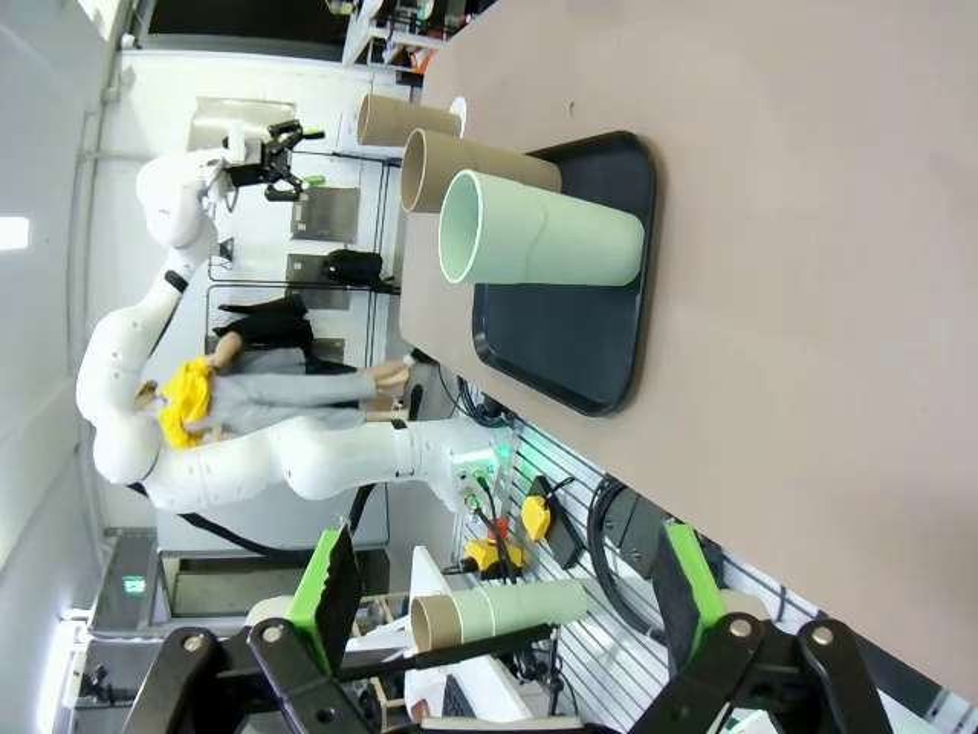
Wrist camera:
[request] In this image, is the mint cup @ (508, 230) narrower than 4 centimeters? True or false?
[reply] false
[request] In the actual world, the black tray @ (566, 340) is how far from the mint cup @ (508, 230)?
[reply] approx 20.6 centimeters
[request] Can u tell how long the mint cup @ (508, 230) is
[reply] 17.0 centimeters.
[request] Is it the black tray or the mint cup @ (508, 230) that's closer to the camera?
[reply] The mint cup, I think.
